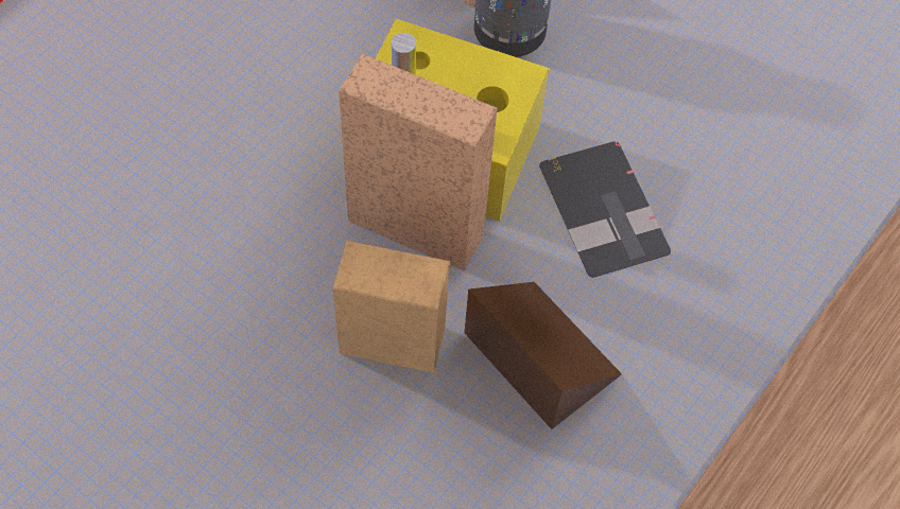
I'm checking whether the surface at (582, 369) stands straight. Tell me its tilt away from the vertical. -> Roughly 44 degrees.
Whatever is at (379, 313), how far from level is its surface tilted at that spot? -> Roughly 90 degrees.
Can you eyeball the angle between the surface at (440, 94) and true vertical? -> Roughly 90 degrees.
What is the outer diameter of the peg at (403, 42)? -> Roughly 1.3 cm.
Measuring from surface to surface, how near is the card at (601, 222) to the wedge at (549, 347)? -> Roughly 2.8 cm.
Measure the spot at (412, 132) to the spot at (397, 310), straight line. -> Roughly 9.3 cm.
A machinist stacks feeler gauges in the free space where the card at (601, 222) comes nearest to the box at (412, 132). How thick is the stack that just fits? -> Roughly 5.0 cm.
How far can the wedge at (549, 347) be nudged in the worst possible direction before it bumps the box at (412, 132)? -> Roughly 3.1 cm.
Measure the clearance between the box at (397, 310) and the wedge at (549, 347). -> Roughly 1.1 cm.
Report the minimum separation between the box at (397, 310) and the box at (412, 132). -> Roughly 3.9 cm.
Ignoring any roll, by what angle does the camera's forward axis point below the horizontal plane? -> Roughly 61 degrees.
